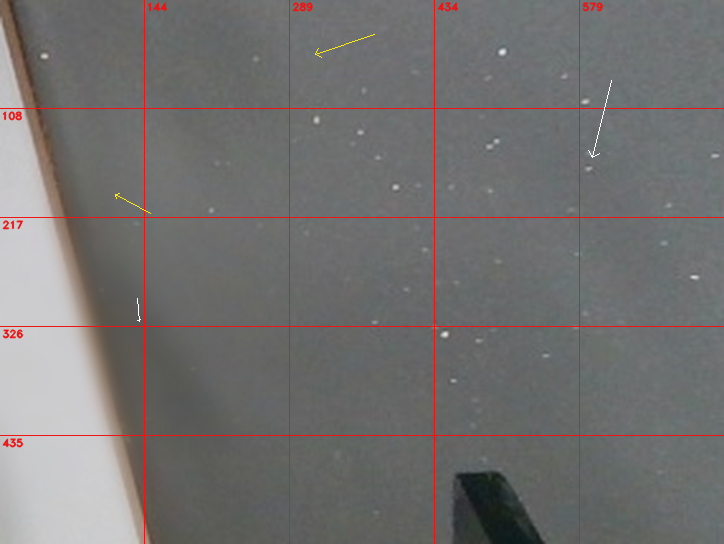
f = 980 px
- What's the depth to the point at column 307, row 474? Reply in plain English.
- From the lens, the point at column 307, row 474 is about 31.4cm away.
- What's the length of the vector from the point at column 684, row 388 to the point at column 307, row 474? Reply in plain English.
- The distance separating the point at column 684, row 388 and the point at column 307, row 474 is roughly 11.3cm.
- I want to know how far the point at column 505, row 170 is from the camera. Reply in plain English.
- From where the picture was taken, the point at column 505, row 170 is about 27.9cm away.
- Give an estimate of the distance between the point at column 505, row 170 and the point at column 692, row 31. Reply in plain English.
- Measured point to point, the point at column 505, row 170 and the point at column 692, row 31 are 6.0cm apart.
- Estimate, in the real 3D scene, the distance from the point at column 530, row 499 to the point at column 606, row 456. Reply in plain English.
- As the crow flies, the point at column 530, row 499 to the point at column 606, row 456 is 2.6cm.
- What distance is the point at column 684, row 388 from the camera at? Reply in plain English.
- The camera sees the point at column 684, row 388 at a depth of 29.2cm.
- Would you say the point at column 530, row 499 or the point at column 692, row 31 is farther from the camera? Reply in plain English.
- Seen from the camera, of the point at column 530, row 499 and the point at column 692, row 31 the further one is the point at column 530, row 499.
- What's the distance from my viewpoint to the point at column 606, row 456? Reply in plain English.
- In this image, the depth of the point at column 606, row 456 is roughly 30.1cm.
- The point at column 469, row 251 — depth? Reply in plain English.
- From the lens, the point at column 469, row 251 is about 28.7cm away.
